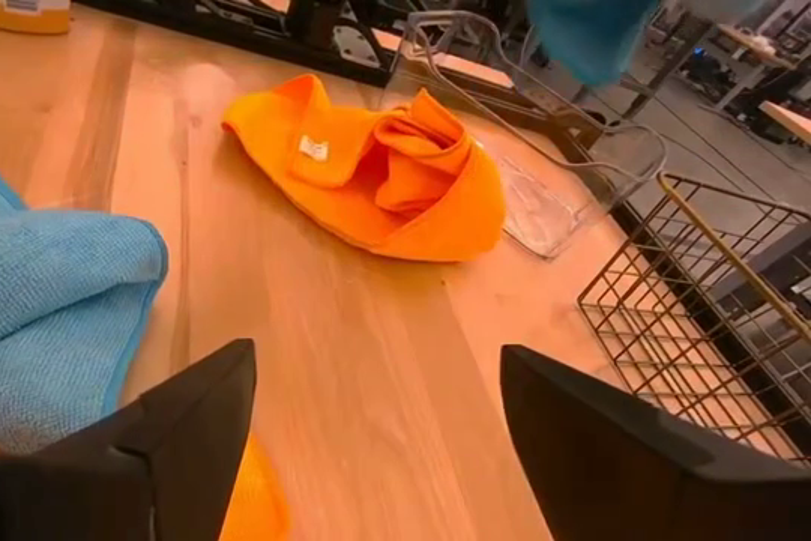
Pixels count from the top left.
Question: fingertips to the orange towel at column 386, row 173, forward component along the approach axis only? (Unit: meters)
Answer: 0.284

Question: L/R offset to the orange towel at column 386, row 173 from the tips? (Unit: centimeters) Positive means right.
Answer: 2.8

